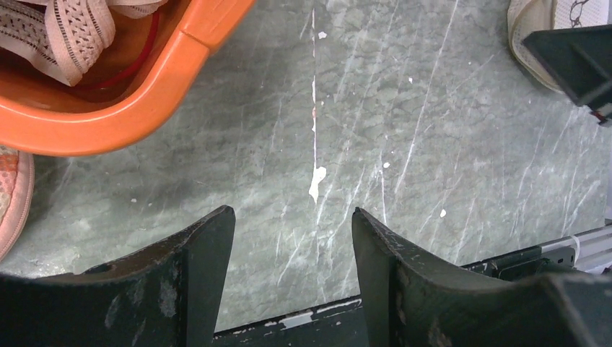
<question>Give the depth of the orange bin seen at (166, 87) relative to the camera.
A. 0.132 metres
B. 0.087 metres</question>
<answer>A.</answer>
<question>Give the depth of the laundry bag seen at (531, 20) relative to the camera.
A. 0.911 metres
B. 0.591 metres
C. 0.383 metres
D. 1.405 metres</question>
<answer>C.</answer>
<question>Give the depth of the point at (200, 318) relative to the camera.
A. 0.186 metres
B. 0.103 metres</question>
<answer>B.</answer>
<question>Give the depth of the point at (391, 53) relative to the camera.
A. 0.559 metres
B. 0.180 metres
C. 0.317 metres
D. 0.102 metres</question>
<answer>C.</answer>
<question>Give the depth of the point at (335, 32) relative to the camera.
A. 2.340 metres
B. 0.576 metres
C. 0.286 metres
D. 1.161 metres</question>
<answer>C.</answer>
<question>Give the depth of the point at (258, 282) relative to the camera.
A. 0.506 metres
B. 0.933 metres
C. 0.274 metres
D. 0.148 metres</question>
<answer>C.</answer>
